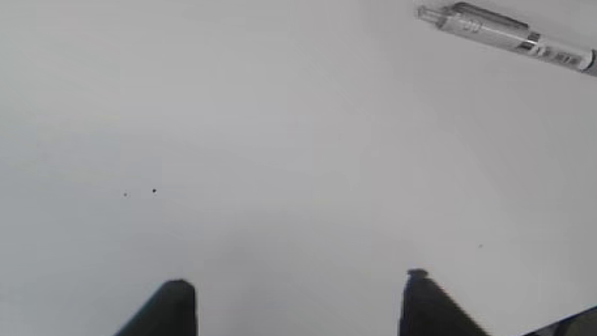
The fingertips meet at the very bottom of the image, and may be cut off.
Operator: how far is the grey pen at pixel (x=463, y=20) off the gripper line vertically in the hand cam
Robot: 0.022 metres up
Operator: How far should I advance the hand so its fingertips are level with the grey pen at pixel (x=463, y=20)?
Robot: 0.216 metres
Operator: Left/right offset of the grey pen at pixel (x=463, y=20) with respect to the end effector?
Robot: 0.082 metres to the right
